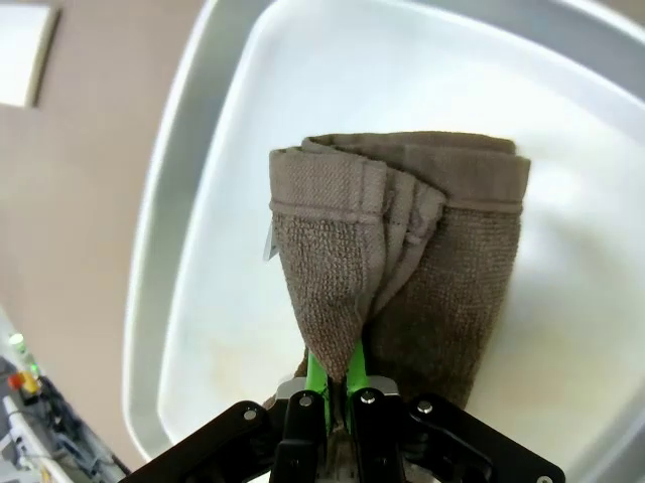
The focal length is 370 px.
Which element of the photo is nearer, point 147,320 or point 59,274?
point 147,320

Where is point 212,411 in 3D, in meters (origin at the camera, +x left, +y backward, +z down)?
(0.073, -0.222, 0.108)

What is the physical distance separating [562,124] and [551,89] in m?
0.015

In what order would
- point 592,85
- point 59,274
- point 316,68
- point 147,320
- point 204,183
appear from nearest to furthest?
point 592,85
point 316,68
point 204,183
point 147,320
point 59,274

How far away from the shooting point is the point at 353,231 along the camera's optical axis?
4.78 inches

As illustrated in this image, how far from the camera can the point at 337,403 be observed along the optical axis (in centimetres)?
11.5

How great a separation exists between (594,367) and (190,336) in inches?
8.63

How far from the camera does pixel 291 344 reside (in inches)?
7.30

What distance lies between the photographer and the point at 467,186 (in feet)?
0.398

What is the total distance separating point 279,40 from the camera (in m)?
0.158

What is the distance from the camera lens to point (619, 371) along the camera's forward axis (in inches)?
4.67

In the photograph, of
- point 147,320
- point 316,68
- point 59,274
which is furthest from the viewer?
point 59,274

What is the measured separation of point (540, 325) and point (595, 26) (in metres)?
0.122

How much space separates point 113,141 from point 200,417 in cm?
20.2

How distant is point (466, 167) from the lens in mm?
121

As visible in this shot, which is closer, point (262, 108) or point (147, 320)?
point (262, 108)

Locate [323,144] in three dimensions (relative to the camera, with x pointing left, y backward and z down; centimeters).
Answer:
(0.0, -13.7, -4.0)

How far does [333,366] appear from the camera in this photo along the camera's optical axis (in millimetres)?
118

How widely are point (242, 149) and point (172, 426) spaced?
0.685 ft

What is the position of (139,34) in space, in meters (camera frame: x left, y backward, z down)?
(0.125, -0.201, -0.147)

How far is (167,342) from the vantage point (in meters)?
0.224

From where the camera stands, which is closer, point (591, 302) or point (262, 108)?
point (591, 302)

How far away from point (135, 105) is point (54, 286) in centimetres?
21.6
